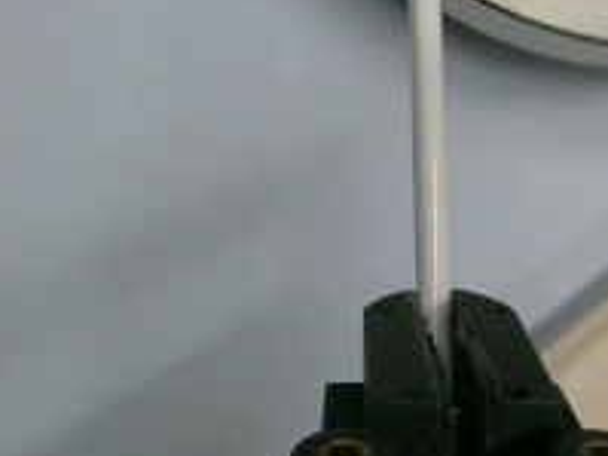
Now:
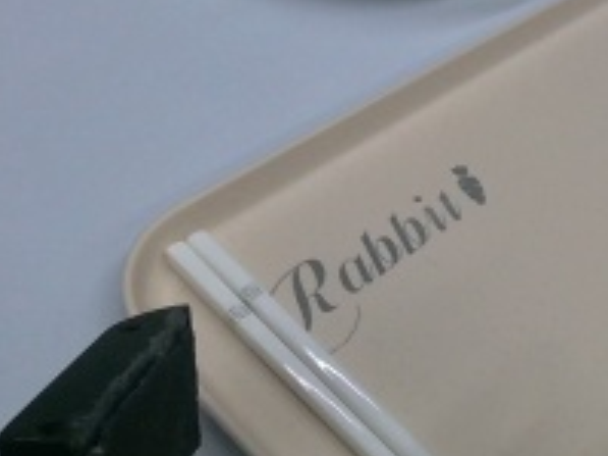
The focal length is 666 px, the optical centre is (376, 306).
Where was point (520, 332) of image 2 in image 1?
out of view
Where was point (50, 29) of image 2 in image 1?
[56, 98]
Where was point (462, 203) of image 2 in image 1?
out of view
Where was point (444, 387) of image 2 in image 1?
out of view
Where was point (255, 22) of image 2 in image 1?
[361, 112]
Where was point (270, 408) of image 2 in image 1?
out of view
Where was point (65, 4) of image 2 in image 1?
[79, 48]
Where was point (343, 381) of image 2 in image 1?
out of view
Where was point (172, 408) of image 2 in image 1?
on the gripper
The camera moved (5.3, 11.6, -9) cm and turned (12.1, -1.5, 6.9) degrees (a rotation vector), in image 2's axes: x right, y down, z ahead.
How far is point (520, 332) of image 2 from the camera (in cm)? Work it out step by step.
In image 1: out of view, so can't triangulate
Estimated depth ≈ 21.1 cm
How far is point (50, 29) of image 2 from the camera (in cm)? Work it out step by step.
In image 1: (56, 98)
Lens distortion: small
Without the rotation = (56, 98) rotated by (-12.1, 1.5, -6.9) degrees = (75, 283)
Parallax in y = 283 - 29 = 254 px
Pixels from centre = 283 - 306 = -23 px
Depth = (focal length × move down - pixels from centre × move ahead) / parallax = (666 × 11.6 - (-23) × (-9)) / 254 = (7725.6 - 207) / 254 = 7518.6 / 254 = 29.6 cm
